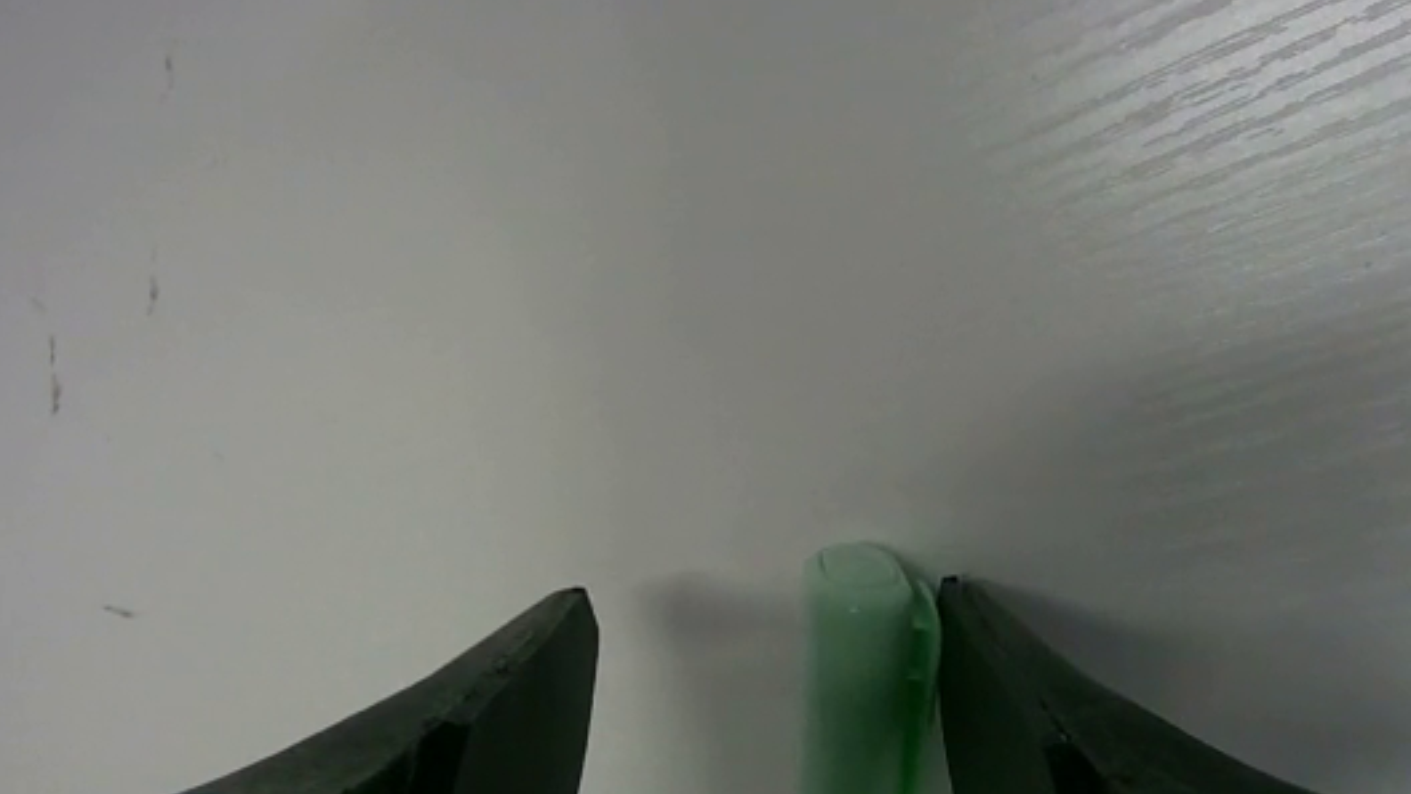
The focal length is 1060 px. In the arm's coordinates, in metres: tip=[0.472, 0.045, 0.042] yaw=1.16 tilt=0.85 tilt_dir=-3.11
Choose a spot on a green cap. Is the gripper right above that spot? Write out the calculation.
Green cap: at (869, 610)
Going straight down, the gripper lands at: (803, 589)
Gap right in the picture ≈ 0.017 m
Gap up in the picture ≈ 0.002 m
Picture right, in the arm's axes = (cos(yaw), sin(yaw)) = (cos(1.16), sin(1.16)) = (0.399, 0.917)
Picture up, in the arm's axes = (-sin(yaw), cos(yaw)) = (-0.917, 0.399)
Move = gap right × picture right + gap up × picture up = 0.017 × (0.399, 0.917) + 0.002 × (-0.917, 0.399) = (0.005, 0.016) m
New position = tip + move = (0.472, 0.045) + (0.005, 0.016) = (0.477, 0.061) m
Length of the move = √(0.005² + 0.016²) = 0.017 m
Lined up (within 0.02 m)? 0.017 < 0.02, so yes
